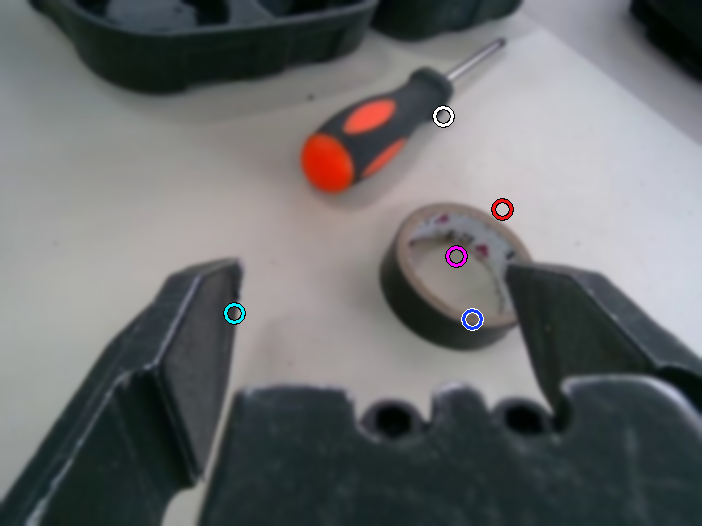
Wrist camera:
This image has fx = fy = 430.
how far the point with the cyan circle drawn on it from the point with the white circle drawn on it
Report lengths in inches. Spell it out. six inches
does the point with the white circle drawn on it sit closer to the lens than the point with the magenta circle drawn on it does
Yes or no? no
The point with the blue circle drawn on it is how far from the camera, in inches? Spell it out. five inches
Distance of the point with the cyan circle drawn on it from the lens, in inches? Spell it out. four inches
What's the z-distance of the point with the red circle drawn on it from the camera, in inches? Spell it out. seven inches
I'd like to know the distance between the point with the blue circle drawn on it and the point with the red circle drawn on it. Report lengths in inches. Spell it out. three inches
